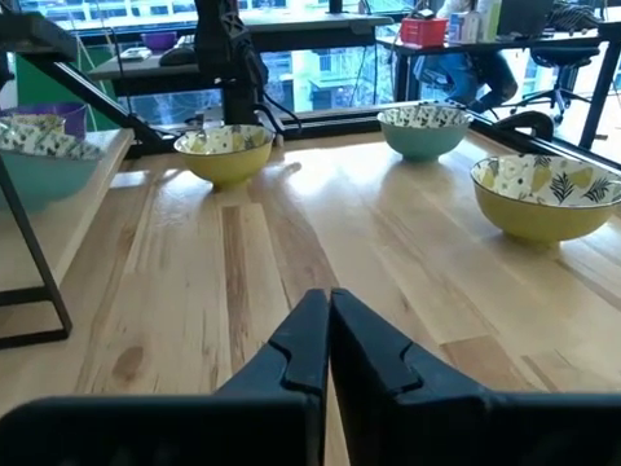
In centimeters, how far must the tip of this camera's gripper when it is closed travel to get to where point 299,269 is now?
24.6

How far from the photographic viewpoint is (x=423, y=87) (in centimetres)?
335.5

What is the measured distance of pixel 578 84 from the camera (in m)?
3.502

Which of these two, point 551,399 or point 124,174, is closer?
point 551,399

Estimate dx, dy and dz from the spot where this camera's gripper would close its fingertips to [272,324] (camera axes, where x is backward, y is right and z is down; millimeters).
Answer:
(-185, -32, 44)

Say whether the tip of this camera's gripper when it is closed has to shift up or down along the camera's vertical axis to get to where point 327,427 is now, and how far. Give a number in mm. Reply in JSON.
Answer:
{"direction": "down", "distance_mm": 83}

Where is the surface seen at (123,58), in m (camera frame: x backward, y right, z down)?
(-1.168, -0.531, -0.493)

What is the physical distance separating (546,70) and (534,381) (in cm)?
397.2

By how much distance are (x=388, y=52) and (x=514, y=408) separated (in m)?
2.840

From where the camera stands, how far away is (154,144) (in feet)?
2.062

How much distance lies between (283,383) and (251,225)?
371 millimetres

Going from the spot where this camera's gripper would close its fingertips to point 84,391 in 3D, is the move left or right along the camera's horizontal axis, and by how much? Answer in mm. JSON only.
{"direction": "left", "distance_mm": 141}

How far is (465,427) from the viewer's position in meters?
0.039

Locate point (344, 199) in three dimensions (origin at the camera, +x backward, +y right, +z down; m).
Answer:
(-0.472, 0.037, -0.037)

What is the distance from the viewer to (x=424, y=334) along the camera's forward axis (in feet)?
0.924

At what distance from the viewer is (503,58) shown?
2993 mm

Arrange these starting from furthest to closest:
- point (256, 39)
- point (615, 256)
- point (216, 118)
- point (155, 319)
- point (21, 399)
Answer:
point (256, 39), point (216, 118), point (615, 256), point (155, 319), point (21, 399)

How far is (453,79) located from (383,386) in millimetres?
3417

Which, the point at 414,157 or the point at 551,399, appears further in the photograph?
the point at 414,157

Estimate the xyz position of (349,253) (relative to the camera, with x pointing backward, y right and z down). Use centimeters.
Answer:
(-37.5, 3.4, 1.8)

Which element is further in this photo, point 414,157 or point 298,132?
point 298,132

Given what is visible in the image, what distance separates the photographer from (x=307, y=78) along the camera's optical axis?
3366 millimetres

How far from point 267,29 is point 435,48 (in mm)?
1486

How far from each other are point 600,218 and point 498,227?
2.86 inches

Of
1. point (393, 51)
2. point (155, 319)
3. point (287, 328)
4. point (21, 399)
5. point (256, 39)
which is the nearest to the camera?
point (287, 328)

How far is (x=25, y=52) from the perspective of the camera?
297 mm

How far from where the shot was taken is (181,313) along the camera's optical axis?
1.005 ft
